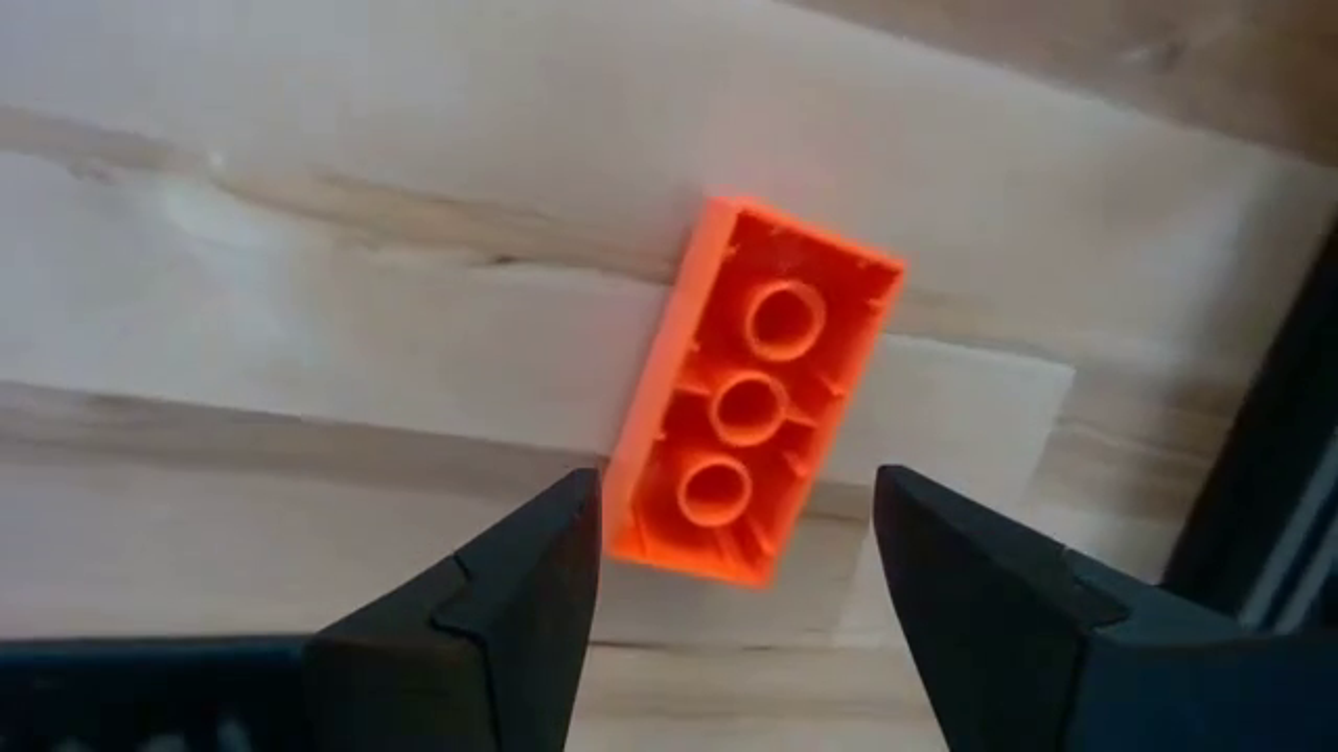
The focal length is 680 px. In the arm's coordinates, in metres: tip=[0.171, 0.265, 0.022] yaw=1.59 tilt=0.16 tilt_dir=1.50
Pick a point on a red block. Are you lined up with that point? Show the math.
Red block: at (755, 393)
Spot straight below the gripper: (727, 449)
Offset right in the image ≈ 0.005 m
Offset up in the image ≈ 0.009 m
Image right, in the arm's axes = (cos(yaw), sin(yaw)) = (cos(1.59), sin(1.59)) = (-0.019, 1.000)
Image up, in the arm's axes = (-sin(yaw), cos(yaw)) = (-1.000, -0.019)
Move = offset right * image right + offset up * image up = 0.005 * (-0.019, 1.000) + 0.009 * (-1.000, -0.019) = (-0.009, 0.005) m
Goal = tip + move = (0.171, 0.265) + (-0.009, 0.005) = (0.162, 0.270) m
Length of the move = sqrt((-0.009)^2 + 0.005^2) = 0.010 m
Lined up (within 0.02 m)? 0.010 < 0.02, so yes
